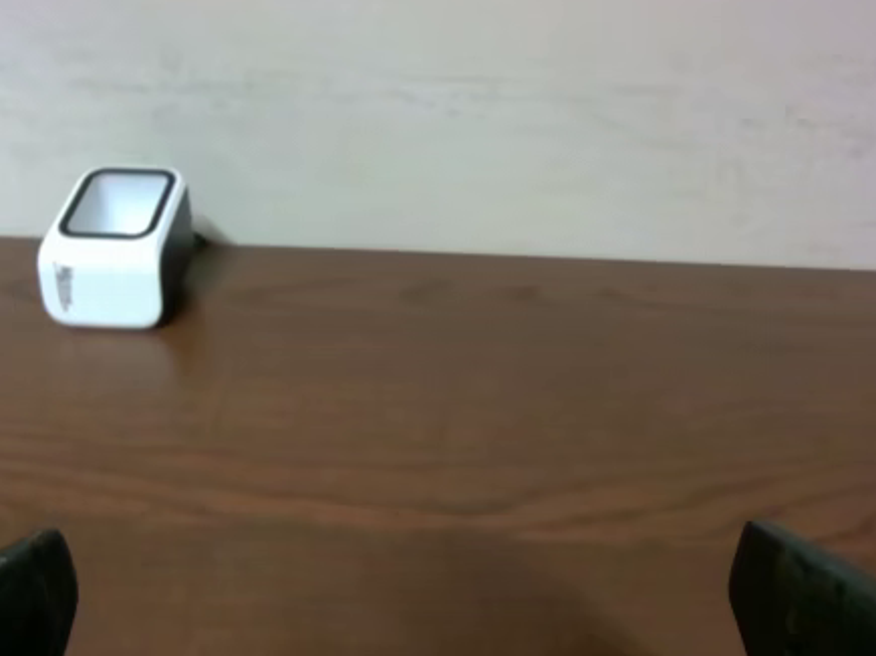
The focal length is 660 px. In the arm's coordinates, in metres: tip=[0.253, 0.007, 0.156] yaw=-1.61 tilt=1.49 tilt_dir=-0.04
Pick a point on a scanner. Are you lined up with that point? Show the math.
Scanner: pixel (117, 246)
Going straight down, the gripper lands: below the picture
Error right in the picture ≈ -0.191 m
Error up in the picture ≈ 0.354 m
Picture right, in the arm's axes = (cos(yaw), sin(yaw)) = (cos(-1.61), sin(-1.61)) = (-0.039, -0.999)
Picture up, in the arm's axes = (-sin(yaw), cos(yaw)) = (0.999, -0.039)
Move = error right × picture right + error up × picture up = -0.191 × (-0.039, -0.999) + 0.354 × (0.999, -0.039) = (0.361, 0.177) m
Target = tip + move = (0.253, 0.007) + (0.361, 0.177) = (0.614, 0.184) m
Length of the move = √(0.361² + 0.177²) = 0.402 m
Lined up (within 0.02 m)? 0.402 ≥ 0.02, so no
